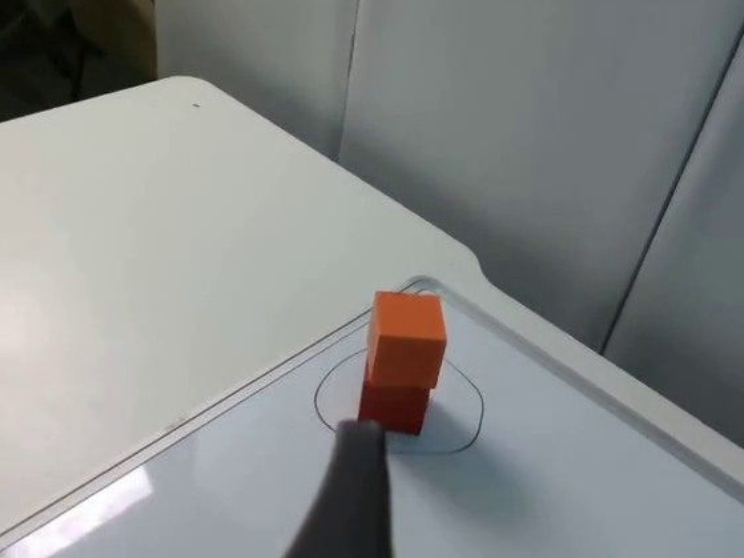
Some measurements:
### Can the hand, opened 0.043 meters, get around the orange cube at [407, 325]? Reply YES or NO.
NO

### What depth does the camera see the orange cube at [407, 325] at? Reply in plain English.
The camera is separated from the orange cube at [407, 325] by 0.577 meters.

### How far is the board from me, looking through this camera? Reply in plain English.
In this image, the depth of the board is roughly 0.618 meters.

